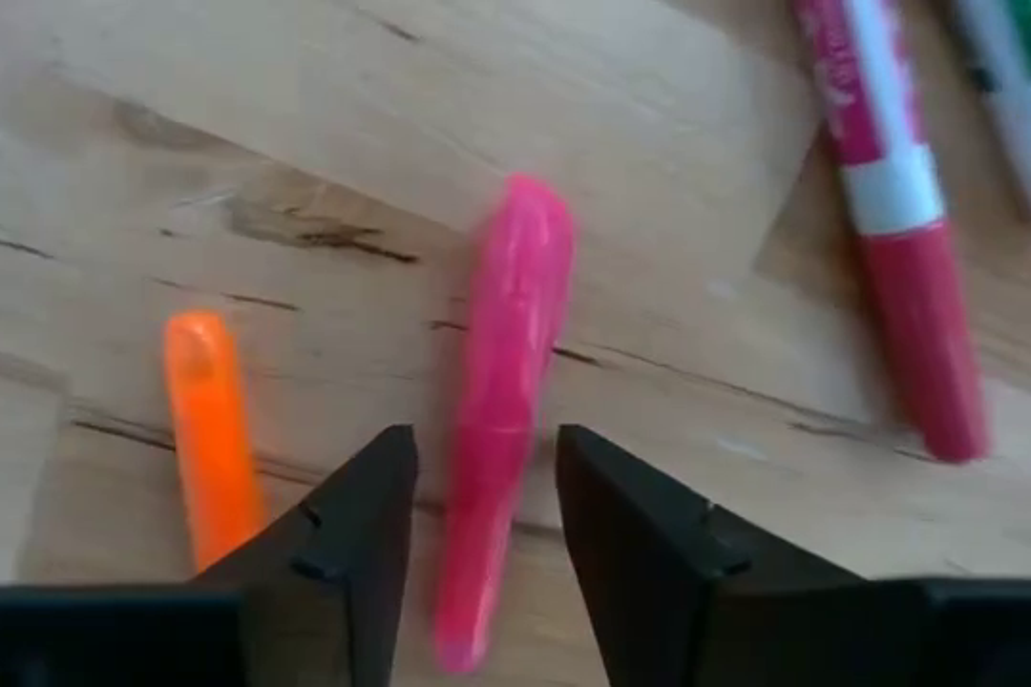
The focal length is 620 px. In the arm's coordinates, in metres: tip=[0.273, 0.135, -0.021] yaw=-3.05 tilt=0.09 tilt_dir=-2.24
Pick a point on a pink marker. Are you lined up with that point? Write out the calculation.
Pink marker: pixel (491, 399)
Going straight down, the gripper lands at: (488, 452)
Error right in the picture ≈ -0.001 m
Error up in the picture ≈ 0.013 m
Picture right, in the arm's axes = (cos(yaw), sin(yaw)) = (cos(-3.05), sin(-3.05)) = (-0.996, -0.091)
Picture up, in the arm's axes = (-sin(yaw), cos(yaw)) = (0.091, -0.996)
Move = error right × picture right + error up × picture up = -0.001 × (-0.996, -0.091) + 0.013 × (0.091, -0.996) = (0.002, -0.013) m
Goal = tip + move = (0.273, 0.135) + (0.002, -0.013) = (0.275, 0.122) m
Length of the move = √(0.002² + (-0.013)²) = 0.013 m
Lined up (within 0.02 m)? 0.013 < 0.02, so yes
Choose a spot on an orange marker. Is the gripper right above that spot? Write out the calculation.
Orange marker: pixel (209, 437)
Going straight down, the gripper lands at: (488, 452)
Error right in the picture ≈ -0.044 m
Error up in the picture ≈ 0.009 m
Picture right, in the arm's axes = (cos(yaw), sin(yaw)) = (cos(-3.05), sin(-3.05)) = (-0.996, -0.091)
Picture up, in the arm's axes = (-sin(yaw), cos(yaw)) = (0.091, -0.996)
Move = error right × picture right + error up × picture up = -0.044 × (-0.996, -0.091) + 0.009 × (0.091, -0.996) = (0.045, -0.005) m
Goal = tip + move = (0.273, 0.135) + (0.045, -0.005) = (0.318, 0.130) m
Length of the move = √(0.045² + (-0.005)²) = 0.045 m
Lined up (within 0.02 m)? 0.045 ≥ 0.02, so no
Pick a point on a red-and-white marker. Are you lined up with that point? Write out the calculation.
Red-and-white marker: pixel (890, 218)
Going straight down, the gripper lands at: (488, 452)
Error right in the picture ≈ 0.064 m
Error up in the picture ≈ 0.041 m
Picture right, in the arm's axes = (cos(yaw), sin(yaw)) = (cos(-3.05), sin(-3.05)) = (-0.996, -0.091)
Picture up, in the arm's axes = (-sin(yaw), cos(yaw)) = (0.091, -0.996)
Move = error right × picture right + error up × picture up = 0.064 × (-0.996, -0.091) + 0.041 × (0.091, -0.996) = (-0.060, -0.047) m
Goal = tip + move = (0.273, 0.135) + (-0.060, -0.047) = (0.213, 0.088) m
Length of the move = √((-0.060)² + (-0.047)²) = 0.076 m
Lined up (within 0.02 m)? 0.076 ≥ 0.02, so no
